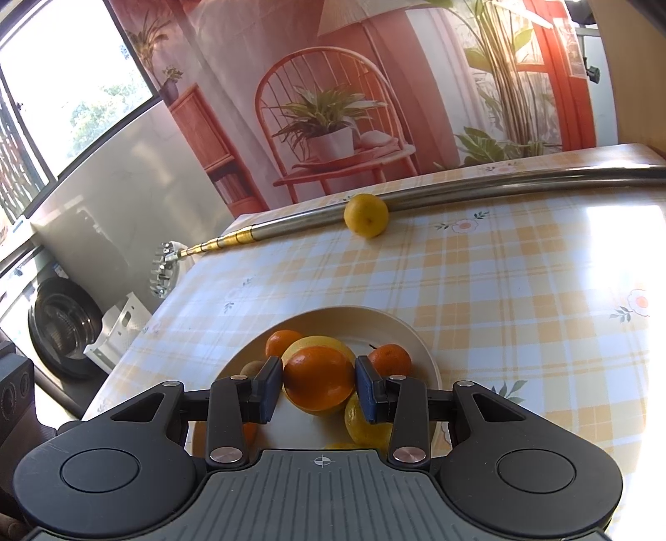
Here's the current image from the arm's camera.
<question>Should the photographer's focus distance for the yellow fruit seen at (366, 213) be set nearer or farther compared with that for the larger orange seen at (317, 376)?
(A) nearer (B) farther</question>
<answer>(B) farther</answer>
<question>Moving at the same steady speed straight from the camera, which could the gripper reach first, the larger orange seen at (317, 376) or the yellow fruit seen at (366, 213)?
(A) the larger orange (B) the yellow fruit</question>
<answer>(A) the larger orange</answer>
